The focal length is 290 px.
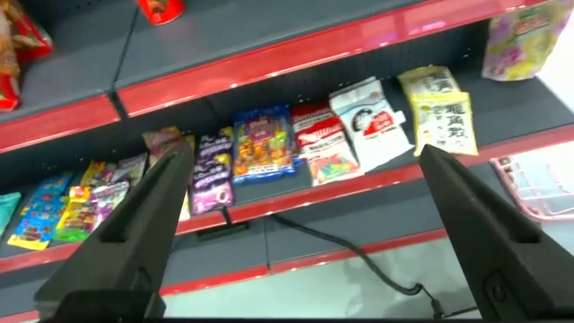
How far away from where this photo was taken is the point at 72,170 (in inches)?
38.55

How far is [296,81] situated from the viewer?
2.734 ft

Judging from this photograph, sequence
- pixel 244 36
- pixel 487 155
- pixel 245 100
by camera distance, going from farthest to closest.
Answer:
pixel 245 100
pixel 487 155
pixel 244 36

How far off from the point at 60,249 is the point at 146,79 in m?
0.68

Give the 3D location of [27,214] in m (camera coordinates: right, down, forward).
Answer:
(-0.745, 0.133, 0.855)

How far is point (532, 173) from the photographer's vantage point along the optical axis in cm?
112.4

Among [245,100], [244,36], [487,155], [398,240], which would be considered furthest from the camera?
[398,240]

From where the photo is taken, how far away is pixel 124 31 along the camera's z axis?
51.9cm

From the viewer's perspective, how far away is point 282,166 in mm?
754

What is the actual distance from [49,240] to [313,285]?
0.83 metres

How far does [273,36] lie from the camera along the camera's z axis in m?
0.40

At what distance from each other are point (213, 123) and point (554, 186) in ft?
4.02

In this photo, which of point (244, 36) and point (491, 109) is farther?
point (491, 109)

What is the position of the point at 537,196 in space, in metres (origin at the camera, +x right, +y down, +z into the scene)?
(0.895, 0.098, 1.055)

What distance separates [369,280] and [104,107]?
965 mm

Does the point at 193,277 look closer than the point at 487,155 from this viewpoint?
No

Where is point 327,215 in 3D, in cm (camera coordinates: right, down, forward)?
(15.5, 17.8, 110.9)

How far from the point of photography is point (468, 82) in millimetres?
809

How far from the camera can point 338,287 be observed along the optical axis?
105.8 centimetres

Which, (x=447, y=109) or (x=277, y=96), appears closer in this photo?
(x=447, y=109)

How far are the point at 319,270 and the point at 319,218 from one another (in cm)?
18.9

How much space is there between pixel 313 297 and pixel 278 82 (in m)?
0.74

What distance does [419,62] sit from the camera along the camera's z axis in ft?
2.76
